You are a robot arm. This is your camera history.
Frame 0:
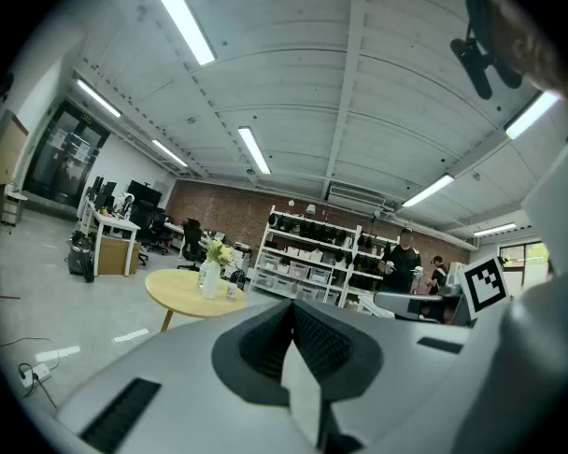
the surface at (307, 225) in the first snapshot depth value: 3.04 m.
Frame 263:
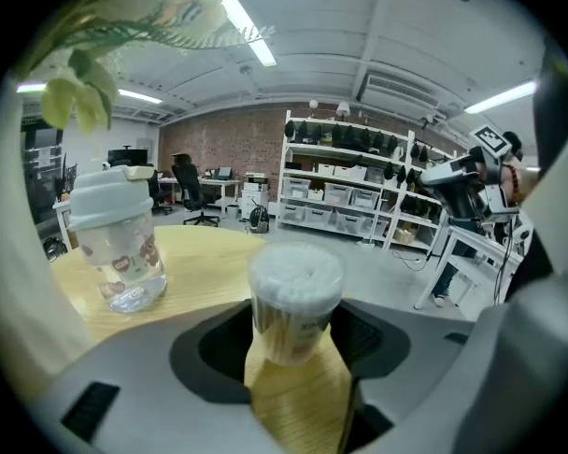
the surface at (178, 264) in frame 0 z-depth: 2.82 m.
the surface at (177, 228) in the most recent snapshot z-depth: 0.32 m.
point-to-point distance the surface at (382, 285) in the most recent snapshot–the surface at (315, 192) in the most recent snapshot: 1.59 m.
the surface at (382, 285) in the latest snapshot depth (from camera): 1.24 m.
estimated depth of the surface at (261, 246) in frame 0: 3.06 m.
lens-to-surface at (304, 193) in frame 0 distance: 3.84 m.
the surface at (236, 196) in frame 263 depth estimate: 3.08 m.
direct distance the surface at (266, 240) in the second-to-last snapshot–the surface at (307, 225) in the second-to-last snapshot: 1.04 m.
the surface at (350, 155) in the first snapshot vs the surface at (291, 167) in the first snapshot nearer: The surface at (350, 155) in the first snapshot.
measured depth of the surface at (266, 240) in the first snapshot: 3.36 m.
